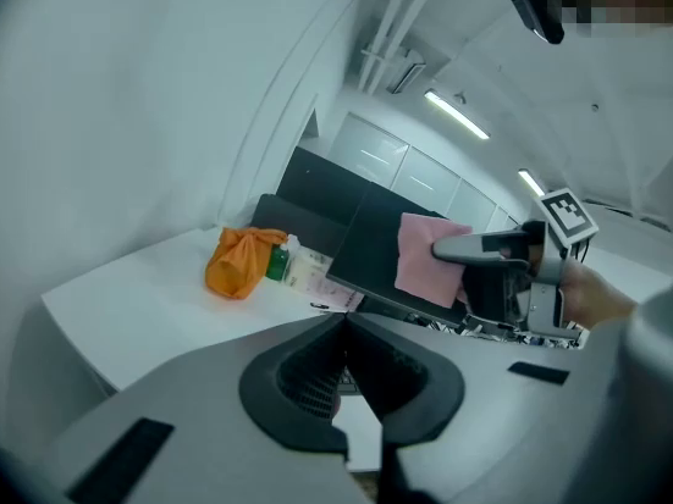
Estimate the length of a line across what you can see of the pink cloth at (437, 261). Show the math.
Physical size ≈ 8.1 cm
Edges: (399, 254), (463, 266)
Size in pixels = √((463 - 399)² + (266 - 254)²) = 65 px
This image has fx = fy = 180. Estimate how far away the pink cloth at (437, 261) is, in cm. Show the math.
Distance from the camera = focal length · physical size / size in pixels = 180 · 8.1 / 65 = 22.4 cm
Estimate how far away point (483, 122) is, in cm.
285.9
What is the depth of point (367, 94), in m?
2.68
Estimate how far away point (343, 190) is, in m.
0.76
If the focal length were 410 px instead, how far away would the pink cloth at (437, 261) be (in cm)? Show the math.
Distance from the camera = focal length · physical size / size in pixels = 410 · 8.1 / 65 = 51.1 cm
